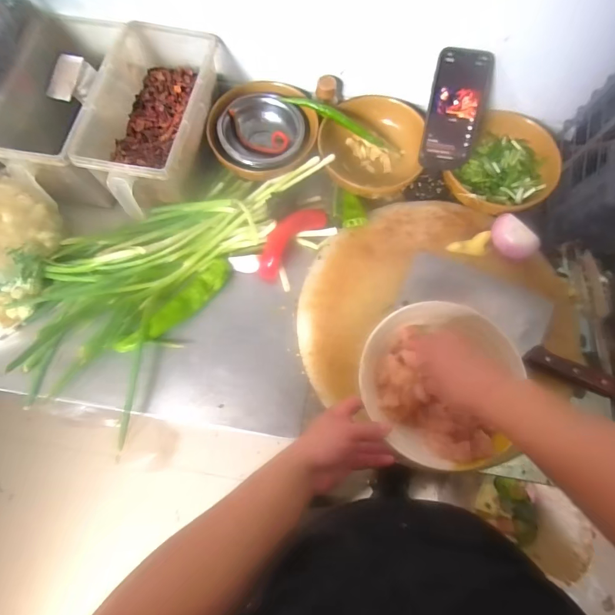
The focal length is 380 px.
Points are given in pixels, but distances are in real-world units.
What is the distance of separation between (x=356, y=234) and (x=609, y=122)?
383mm

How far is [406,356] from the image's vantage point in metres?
0.492

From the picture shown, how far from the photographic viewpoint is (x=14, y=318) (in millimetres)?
611

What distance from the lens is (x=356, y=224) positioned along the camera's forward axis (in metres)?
0.640

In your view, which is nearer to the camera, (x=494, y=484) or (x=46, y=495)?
(x=494, y=484)

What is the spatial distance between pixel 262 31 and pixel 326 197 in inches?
25.98

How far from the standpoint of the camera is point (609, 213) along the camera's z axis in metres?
0.521

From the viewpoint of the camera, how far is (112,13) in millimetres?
1072

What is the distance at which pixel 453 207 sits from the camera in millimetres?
647

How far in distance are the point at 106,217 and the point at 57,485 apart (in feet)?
3.561

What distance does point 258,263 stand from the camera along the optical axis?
2.096ft

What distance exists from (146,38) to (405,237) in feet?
1.815

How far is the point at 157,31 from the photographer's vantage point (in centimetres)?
63.1

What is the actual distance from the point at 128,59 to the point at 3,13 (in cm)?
16.8

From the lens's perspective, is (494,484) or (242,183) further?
(494,484)

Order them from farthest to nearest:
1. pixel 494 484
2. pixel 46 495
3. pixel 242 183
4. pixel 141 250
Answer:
pixel 46 495, pixel 494 484, pixel 242 183, pixel 141 250

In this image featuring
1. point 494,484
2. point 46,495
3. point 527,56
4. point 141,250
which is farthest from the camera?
point 46,495

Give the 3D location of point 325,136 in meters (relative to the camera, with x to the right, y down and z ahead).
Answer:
(0.031, -0.300, 0.665)

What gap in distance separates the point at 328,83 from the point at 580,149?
41.5 cm

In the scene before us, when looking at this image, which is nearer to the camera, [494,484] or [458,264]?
[458,264]

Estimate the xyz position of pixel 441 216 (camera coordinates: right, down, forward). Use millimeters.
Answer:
(226, -153, 640)

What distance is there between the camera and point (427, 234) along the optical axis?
633 mm

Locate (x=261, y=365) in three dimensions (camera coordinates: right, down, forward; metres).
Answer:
(-0.074, 0.093, 0.612)
